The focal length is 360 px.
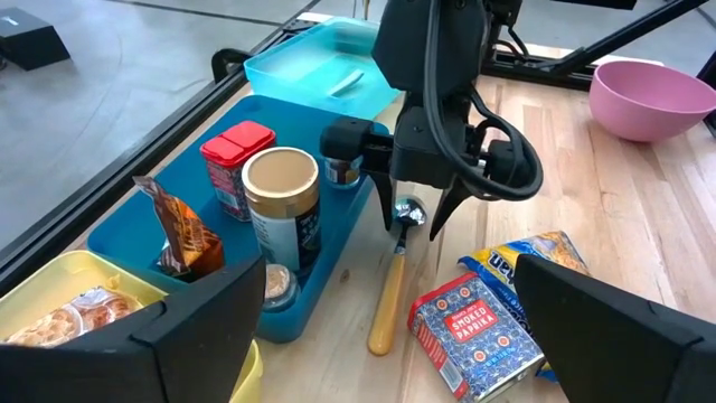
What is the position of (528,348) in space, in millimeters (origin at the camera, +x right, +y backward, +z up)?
(119, -256, -102)

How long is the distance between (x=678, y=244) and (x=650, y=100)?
27.7cm

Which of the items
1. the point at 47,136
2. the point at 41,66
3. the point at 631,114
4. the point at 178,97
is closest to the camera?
the point at 631,114

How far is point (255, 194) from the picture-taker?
259 millimetres

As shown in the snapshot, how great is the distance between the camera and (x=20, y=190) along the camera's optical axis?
5.670 feet

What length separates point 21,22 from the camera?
2.532m

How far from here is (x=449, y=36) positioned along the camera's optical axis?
202 mm

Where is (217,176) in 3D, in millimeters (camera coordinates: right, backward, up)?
(-136, -342, 27)

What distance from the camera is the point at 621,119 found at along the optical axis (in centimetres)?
48.9

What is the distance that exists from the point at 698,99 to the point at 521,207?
0.323 metres

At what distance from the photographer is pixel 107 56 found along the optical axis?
8.957 feet

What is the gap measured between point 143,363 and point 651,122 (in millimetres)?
597

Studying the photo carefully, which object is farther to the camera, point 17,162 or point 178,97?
point 178,97

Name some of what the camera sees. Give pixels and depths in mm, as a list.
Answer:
- metal bowl [408, 211]: 404 mm
- red paprika box [471, 330]: 267 mm

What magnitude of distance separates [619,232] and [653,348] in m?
0.410

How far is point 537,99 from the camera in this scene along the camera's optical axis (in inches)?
23.61

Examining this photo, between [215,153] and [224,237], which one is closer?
[215,153]

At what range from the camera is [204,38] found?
3.014m
